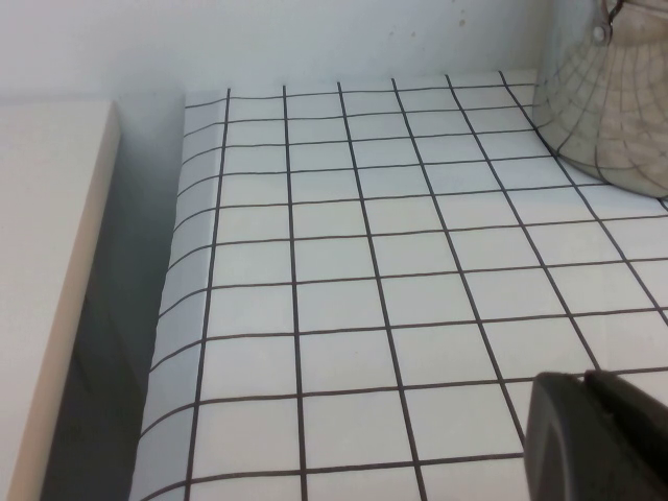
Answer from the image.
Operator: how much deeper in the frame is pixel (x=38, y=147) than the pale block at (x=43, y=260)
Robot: 113 mm
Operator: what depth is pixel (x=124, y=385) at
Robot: 779 mm
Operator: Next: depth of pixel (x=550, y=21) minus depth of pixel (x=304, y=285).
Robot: 101 mm
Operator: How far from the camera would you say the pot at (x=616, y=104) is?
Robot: 418 mm
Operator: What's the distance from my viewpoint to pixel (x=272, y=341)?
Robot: 340 mm
